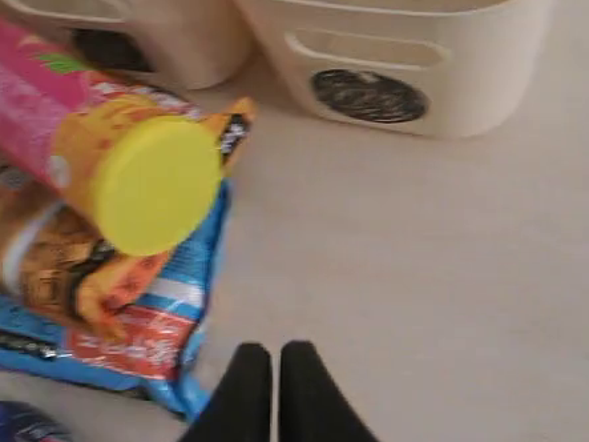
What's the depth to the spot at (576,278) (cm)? About 37 centimetres.
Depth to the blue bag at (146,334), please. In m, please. Somewhere near 0.36 metres.
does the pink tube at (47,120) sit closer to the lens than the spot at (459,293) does Yes
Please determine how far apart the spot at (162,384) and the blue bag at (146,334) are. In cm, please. Approximately 3 centimetres.
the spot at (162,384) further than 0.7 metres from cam No
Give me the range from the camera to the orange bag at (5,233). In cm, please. Its depth is about 35 centimetres.
